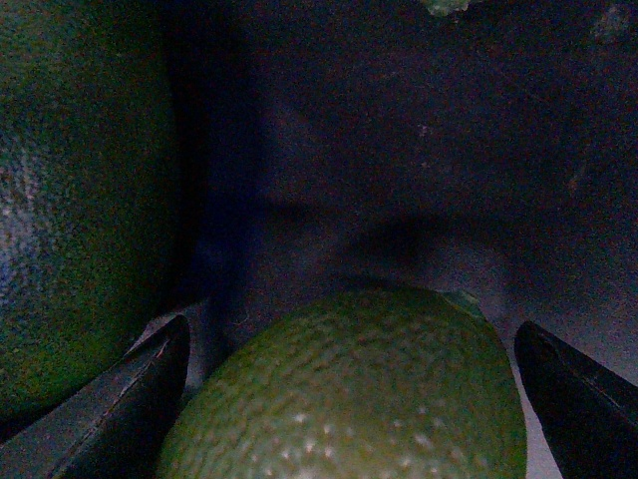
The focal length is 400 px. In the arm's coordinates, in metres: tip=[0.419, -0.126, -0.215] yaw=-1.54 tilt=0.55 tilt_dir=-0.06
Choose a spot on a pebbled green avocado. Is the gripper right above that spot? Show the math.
Pebbled green avocado: at (349, 389)
Where the gripper would land: (350, 333)
Offset right in the picture ~ -0.006 m
Offset up in the picture ~ 0.000 m
Picture right, in the arm's axes = (cos(yaw), sin(yaw)) = (cos(-1.54), sin(-1.54)) = (0.031, -1.000)
Picture up, in the arm's axes = (-sin(yaw), cos(yaw)) = (1.000, 0.031)
Move = offset right * picture right + offset up * picture up = -0.006 * (0.031, -1.000) + 0.000 * (1.000, 0.031) = (0.000, 0.006) m
Goal = tip + move = (0.419, -0.126) + (0.000, 0.006) = (0.419, -0.120) m
Length of the move = sqrt(0.000**2 + 0.006**2) = 0.006 m
Lined up (within 0.02 m)? 0.006 < 0.02, so yes
